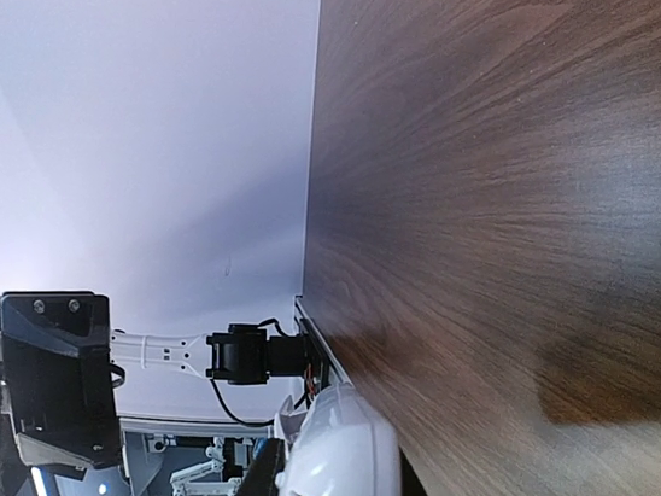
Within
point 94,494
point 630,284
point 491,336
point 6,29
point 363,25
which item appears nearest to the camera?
point 630,284

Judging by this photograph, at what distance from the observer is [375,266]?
1.193 feet

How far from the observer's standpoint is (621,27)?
0.103 meters

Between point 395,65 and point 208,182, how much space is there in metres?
0.517

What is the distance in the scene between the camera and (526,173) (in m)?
0.165

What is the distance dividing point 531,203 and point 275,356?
19.00 inches

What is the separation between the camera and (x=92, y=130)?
2.267ft

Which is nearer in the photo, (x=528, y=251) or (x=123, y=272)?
(x=528, y=251)

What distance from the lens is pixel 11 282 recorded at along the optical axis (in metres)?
0.691

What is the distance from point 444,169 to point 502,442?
0.521ft

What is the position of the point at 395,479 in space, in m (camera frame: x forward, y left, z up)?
(0.068, -0.012, -0.043)

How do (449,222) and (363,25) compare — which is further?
(363,25)

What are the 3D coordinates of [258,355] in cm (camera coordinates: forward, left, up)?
(56.9, 10.3, -15.4)

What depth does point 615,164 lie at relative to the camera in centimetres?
11.5

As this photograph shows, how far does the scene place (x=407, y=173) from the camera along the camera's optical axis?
0.299 m

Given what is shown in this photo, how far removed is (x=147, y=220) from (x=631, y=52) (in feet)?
2.569

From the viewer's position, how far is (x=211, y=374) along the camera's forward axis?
53.2 cm

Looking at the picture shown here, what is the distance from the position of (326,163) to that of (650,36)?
512 mm

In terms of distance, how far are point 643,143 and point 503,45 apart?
100mm

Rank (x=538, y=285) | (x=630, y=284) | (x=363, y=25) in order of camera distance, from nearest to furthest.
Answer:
(x=630, y=284), (x=538, y=285), (x=363, y=25)

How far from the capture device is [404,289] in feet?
0.970

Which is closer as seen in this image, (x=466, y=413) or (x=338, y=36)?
(x=466, y=413)

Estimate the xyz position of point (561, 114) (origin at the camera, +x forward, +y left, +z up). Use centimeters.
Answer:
(14.0, -9.3, 5.3)
